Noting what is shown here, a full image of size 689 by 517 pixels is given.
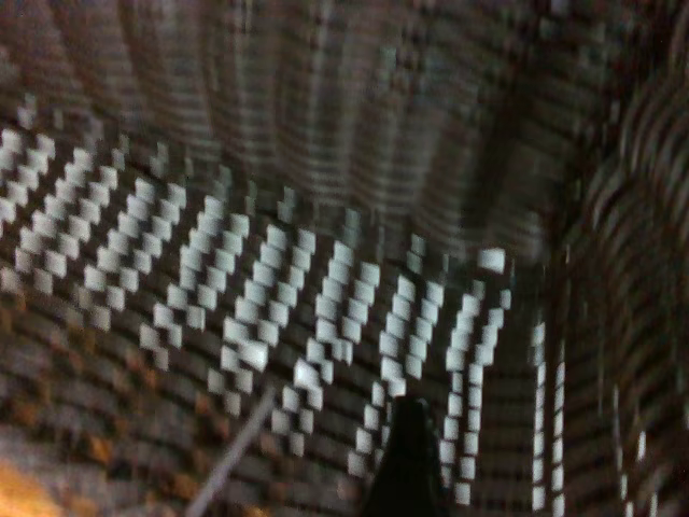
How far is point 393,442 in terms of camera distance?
0.105 meters

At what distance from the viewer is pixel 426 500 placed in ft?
0.296

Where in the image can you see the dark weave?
(323,217)

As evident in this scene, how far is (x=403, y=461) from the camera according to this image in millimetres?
99

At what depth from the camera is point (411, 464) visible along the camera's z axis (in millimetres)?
98
